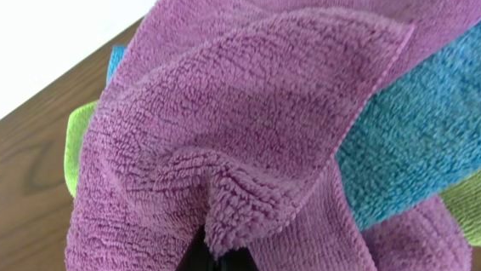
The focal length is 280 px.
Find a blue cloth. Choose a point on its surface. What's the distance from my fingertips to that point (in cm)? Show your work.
Where the fingertips would meet: pixel (216, 246), depth ≈ 9.5 cm
Blue cloth: pixel (416, 145), depth ≈ 10.4 cm
Forward = object depth - fingertip depth = 10.4 - 9.5 = 0.9 cm
Right of the fingertips ≈ 7.6 cm
Down from the fingertips ≈ -3.5 cm
Total distance = sqrt(forward^2 + right^2 + down^2) = sqrt(0.9^2 + 7.6^2 + (-3.5)^2) = 8.4 cm
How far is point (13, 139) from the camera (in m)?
0.295
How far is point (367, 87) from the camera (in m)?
0.092
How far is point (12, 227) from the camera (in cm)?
26.4
